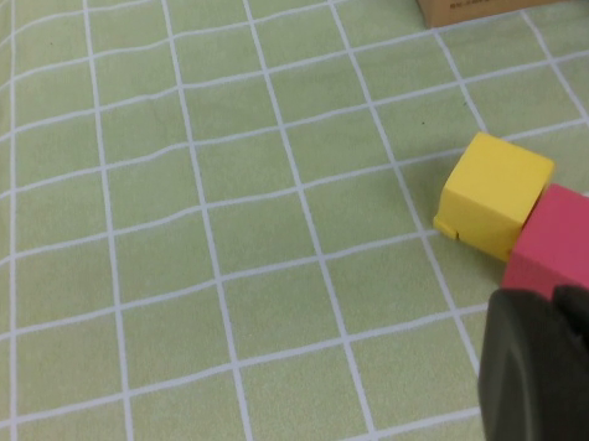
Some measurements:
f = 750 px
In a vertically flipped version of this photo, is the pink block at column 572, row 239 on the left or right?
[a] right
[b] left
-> a
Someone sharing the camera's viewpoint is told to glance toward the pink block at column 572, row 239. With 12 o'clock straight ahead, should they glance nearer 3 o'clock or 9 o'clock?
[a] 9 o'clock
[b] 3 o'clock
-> b
